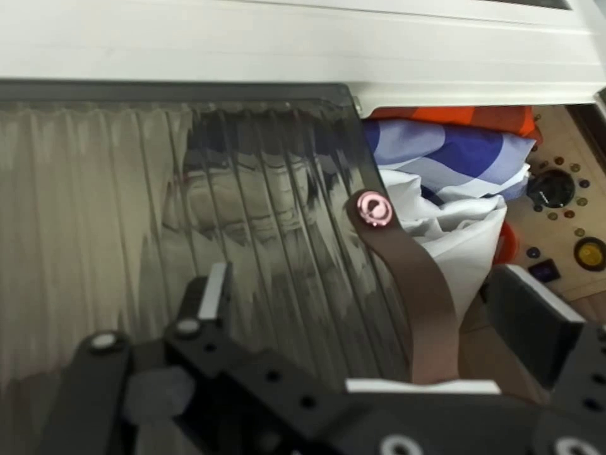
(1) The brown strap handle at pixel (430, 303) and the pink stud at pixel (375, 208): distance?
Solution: 4.0 cm
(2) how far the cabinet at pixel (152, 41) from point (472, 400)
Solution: 16.7 cm
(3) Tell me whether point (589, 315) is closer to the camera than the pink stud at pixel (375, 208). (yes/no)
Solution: no
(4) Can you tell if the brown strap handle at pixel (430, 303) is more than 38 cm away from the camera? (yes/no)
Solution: no
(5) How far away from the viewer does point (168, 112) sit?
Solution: 17.7 cm
